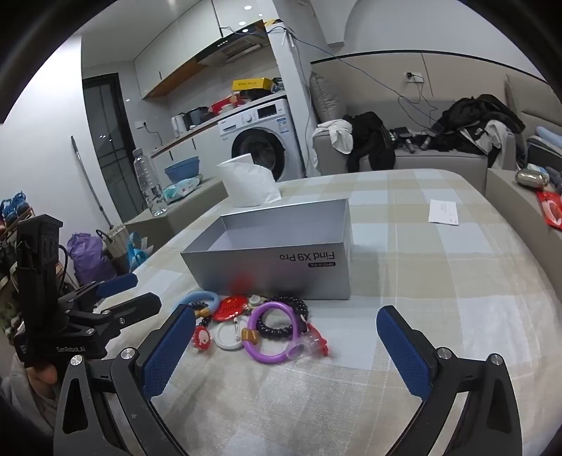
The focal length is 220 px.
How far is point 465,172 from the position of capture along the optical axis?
854 mm

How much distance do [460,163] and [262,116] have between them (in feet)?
4.27

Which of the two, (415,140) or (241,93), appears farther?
(241,93)

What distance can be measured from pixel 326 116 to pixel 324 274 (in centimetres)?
147.2

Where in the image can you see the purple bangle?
(270, 332)

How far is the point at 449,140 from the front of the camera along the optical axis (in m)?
0.92

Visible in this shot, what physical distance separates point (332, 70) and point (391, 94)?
21.18 inches

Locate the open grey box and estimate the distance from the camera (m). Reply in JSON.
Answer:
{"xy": [281, 259], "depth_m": 0.183}

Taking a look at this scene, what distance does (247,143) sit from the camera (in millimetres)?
1480

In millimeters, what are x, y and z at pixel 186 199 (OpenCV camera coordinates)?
(-319, -140, 620)

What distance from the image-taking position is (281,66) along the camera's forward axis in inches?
43.44

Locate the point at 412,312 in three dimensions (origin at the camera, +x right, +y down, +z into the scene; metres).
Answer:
(0.106, 0.059, 0.156)

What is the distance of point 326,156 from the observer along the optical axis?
1175 millimetres

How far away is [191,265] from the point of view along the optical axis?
0.23 meters

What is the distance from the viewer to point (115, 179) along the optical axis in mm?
1642

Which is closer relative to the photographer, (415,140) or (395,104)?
(415,140)

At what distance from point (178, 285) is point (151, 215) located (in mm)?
447

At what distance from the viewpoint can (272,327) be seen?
187mm

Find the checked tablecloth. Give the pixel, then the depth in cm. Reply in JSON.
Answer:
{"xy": [439, 280], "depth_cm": 17.3}
